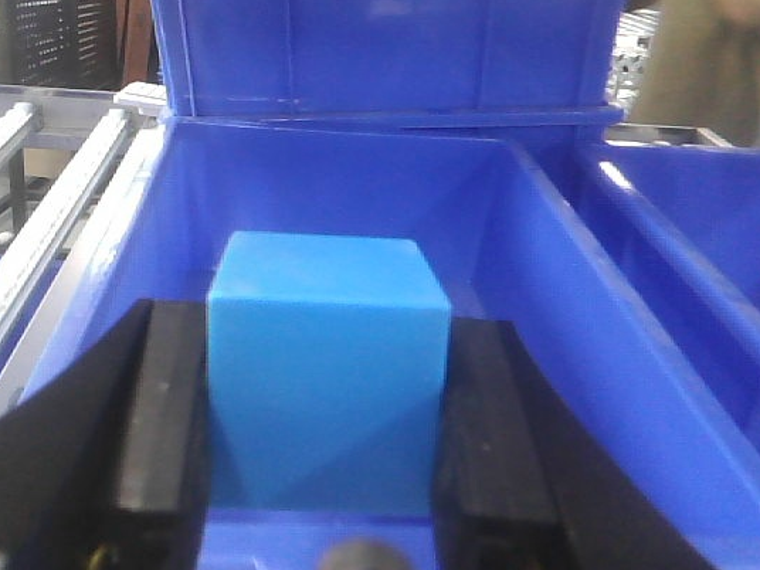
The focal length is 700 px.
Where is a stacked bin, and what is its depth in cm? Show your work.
Pixel: (389, 29)
Edges: (153, 19), (617, 22)
Size in pixels = sqrt((617 - 153)^2 + (22 - 19)^2) = 464 px
True size ≈ 43.5 cm
Distance from the camera = focal length * true size / size in pixels = 700 * 43.5 / 464 = 65.6 cm
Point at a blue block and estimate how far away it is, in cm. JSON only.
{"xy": [328, 370], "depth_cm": 10.3}
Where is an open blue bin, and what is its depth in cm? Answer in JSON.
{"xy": [538, 270], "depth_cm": 57.8}
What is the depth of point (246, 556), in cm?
22.8
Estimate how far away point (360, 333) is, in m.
0.102
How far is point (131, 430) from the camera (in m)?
0.089
